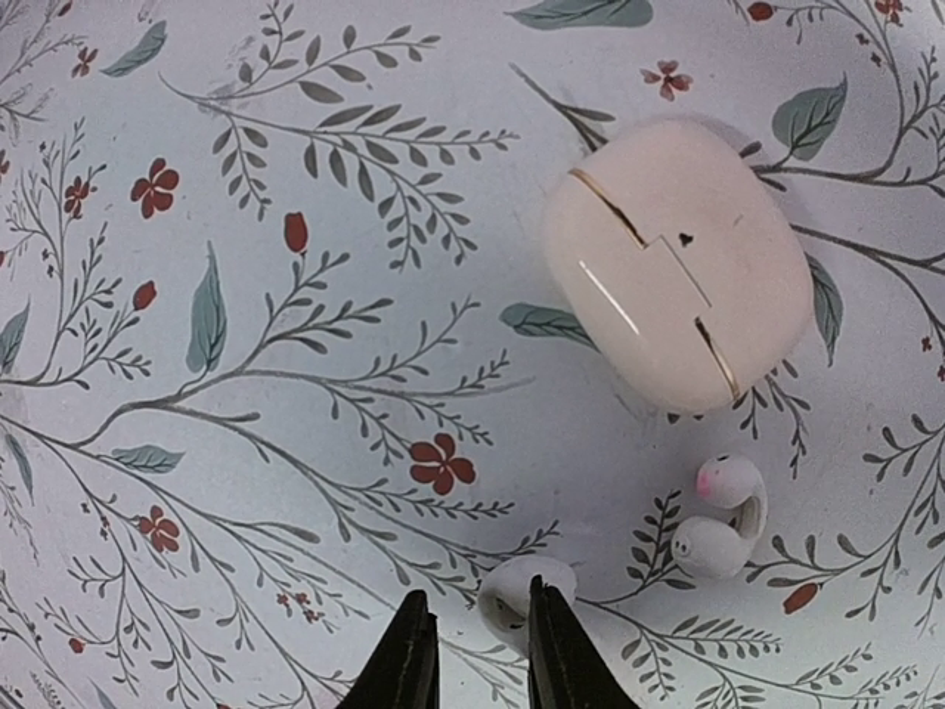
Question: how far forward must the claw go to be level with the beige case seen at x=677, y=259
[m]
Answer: 0.015

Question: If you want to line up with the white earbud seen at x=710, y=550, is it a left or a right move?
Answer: right

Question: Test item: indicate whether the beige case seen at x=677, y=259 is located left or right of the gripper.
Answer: right

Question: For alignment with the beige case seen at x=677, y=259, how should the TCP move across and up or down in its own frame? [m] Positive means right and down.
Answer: [0.032, -0.068]

